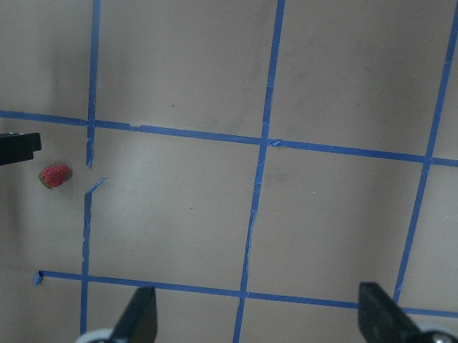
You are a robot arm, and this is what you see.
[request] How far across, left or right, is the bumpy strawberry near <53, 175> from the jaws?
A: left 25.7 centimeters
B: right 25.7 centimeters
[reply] A
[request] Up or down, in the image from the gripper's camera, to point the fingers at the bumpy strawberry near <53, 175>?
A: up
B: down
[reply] A
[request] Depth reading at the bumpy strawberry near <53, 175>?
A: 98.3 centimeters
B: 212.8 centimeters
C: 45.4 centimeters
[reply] C
